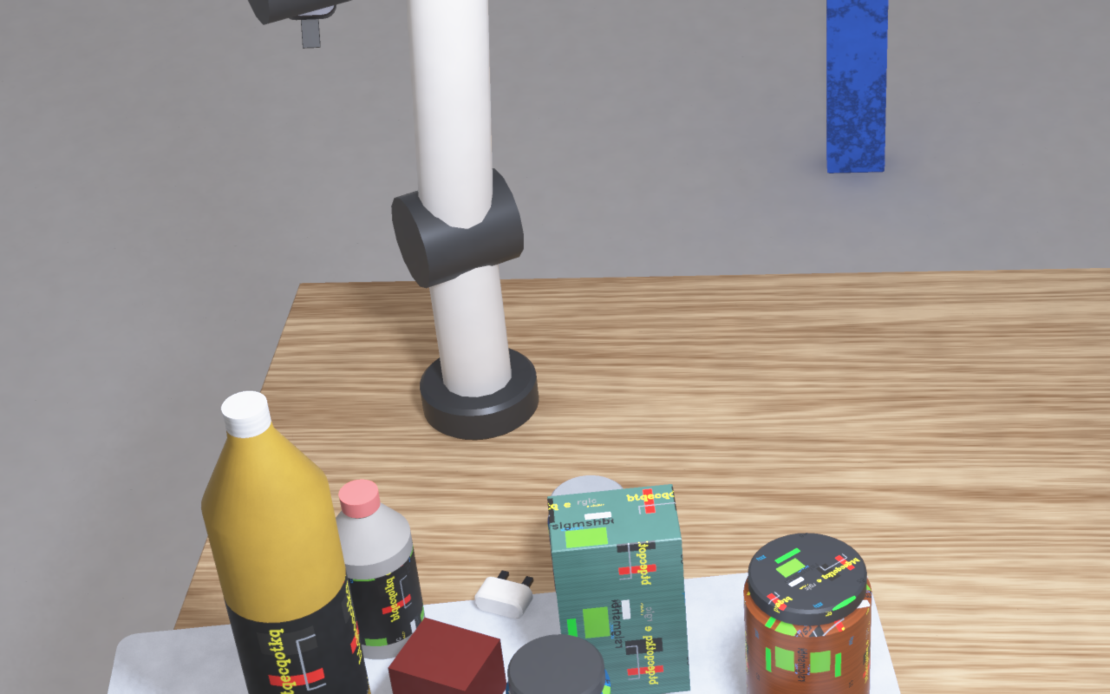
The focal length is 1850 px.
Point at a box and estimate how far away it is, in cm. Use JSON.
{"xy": [623, 584], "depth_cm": 133.3}
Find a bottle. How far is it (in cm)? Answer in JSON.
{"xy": [379, 570], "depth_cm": 140.4}
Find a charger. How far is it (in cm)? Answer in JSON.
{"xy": [505, 596], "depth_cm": 147.5}
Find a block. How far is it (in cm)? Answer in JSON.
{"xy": [448, 662], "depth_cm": 137.5}
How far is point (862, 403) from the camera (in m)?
1.671
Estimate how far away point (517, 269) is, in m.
3.437
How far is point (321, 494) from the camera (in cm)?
125.5
